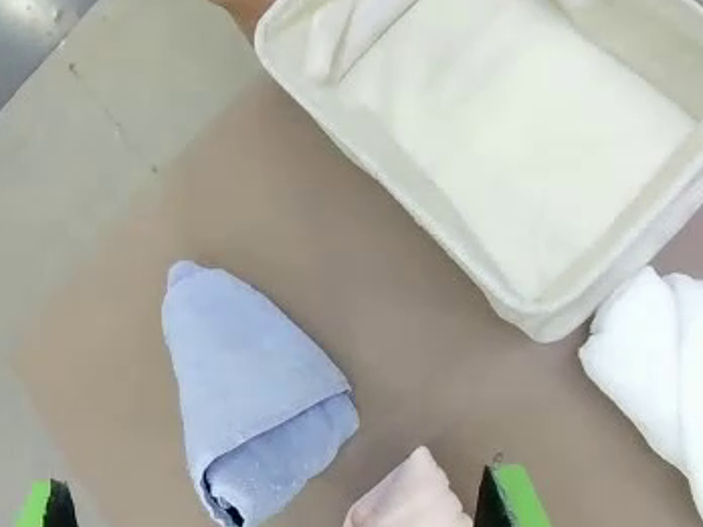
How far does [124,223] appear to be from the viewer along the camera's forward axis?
2.090 ft

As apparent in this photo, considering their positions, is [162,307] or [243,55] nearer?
[162,307]

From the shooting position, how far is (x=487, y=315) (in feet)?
1.774

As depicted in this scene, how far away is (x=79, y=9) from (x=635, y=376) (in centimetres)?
178.6

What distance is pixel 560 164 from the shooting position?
1.754ft

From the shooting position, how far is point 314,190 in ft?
1.936

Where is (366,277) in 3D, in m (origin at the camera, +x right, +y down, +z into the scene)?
(0.012, 0.011, 0.569)

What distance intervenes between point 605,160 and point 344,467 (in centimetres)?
30.7

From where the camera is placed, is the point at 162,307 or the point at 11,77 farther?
the point at 11,77

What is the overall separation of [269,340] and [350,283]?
84 mm

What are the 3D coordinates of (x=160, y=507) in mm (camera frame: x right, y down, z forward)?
(-162, 211, 591)

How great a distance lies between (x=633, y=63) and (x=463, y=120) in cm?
14.1

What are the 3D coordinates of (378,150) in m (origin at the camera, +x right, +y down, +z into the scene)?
(0.020, -0.081, 0.521)

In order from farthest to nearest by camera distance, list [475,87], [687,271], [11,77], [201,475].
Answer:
[11,77], [475,87], [687,271], [201,475]

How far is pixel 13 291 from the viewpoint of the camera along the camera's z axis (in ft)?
5.621

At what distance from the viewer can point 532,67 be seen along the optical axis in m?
0.549

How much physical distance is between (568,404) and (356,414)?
0.525ft

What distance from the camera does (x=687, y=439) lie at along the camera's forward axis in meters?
0.424

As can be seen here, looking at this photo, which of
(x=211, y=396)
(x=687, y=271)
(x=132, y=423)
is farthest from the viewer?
(x=132, y=423)

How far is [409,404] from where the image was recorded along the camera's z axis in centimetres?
54.7

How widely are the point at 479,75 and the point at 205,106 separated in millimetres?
1159

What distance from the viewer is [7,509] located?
5.377 feet

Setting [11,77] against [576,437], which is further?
[11,77]
